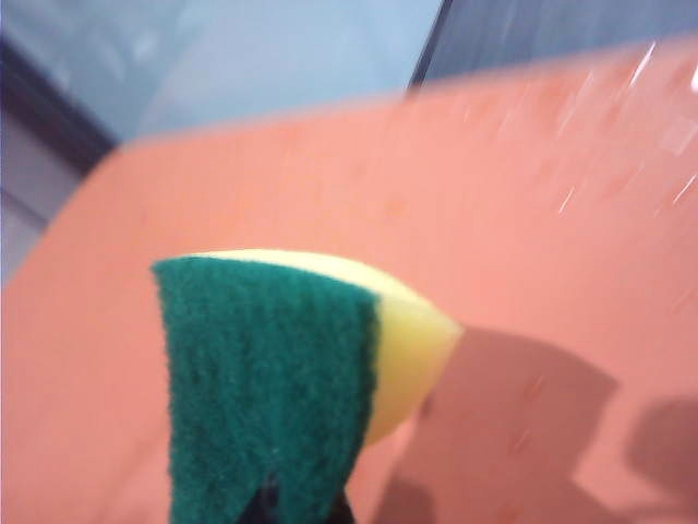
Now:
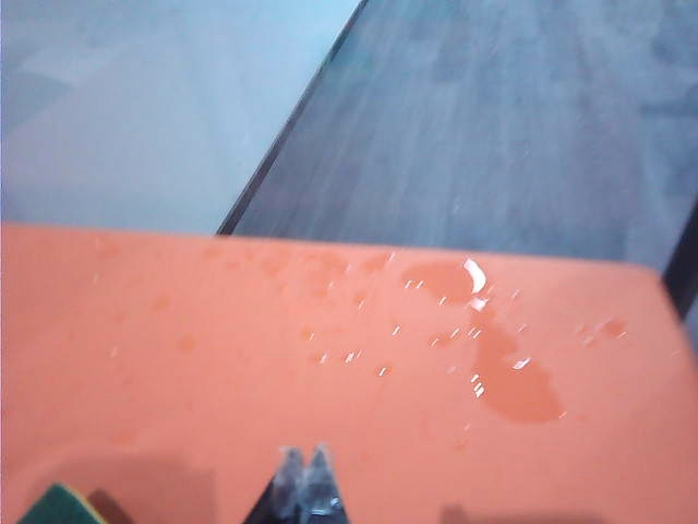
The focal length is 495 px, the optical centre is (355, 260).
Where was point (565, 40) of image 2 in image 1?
out of view
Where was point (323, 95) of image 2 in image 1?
out of view
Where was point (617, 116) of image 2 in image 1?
out of view
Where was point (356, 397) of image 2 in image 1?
[638, 240]
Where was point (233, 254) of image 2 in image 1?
[427, 106]
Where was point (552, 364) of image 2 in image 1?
out of view
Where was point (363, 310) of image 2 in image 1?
[623, 130]
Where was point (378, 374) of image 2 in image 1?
[668, 206]
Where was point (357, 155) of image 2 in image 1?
[530, 16]
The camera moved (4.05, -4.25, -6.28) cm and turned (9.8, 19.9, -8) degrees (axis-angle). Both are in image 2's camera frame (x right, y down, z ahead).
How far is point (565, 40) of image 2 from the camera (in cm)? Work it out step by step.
Match in image 1: out of view, so can't triangulate
Estimated depth: about 233.0 cm
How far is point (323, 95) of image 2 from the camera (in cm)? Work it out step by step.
Match in image 1: out of view, so can't triangulate
Estimated depth: about 221.1 cm
